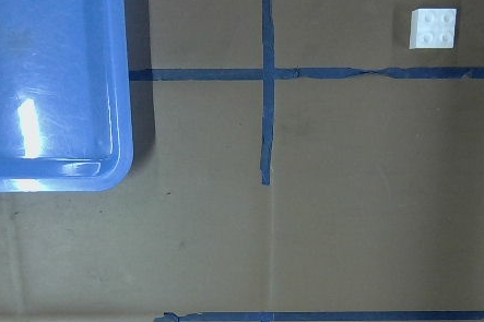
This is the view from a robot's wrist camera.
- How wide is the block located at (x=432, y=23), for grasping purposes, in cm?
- around 3.6 cm
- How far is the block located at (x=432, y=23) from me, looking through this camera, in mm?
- around 423 mm
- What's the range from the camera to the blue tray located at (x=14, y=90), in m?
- around 0.452 m
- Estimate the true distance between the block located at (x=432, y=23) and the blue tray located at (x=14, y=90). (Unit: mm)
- around 368 mm
